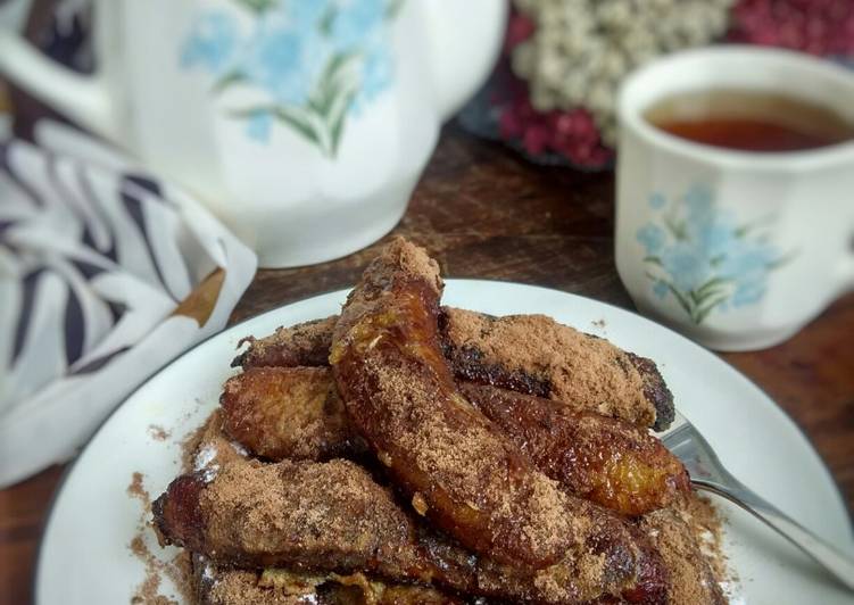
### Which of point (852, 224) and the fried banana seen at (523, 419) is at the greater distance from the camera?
point (852, 224)

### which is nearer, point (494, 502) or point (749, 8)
point (494, 502)

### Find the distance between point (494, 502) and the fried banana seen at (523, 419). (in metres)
0.039

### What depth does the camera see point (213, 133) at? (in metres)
0.368

